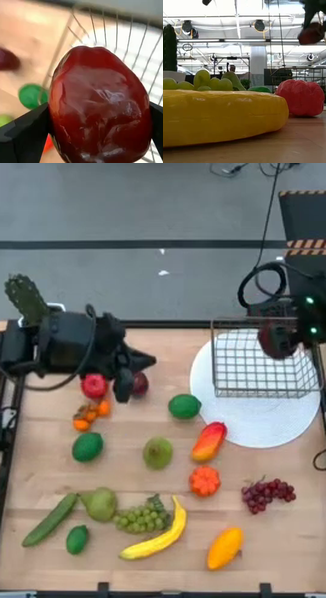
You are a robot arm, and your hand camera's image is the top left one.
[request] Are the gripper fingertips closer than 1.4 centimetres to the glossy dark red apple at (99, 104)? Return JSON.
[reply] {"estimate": false}
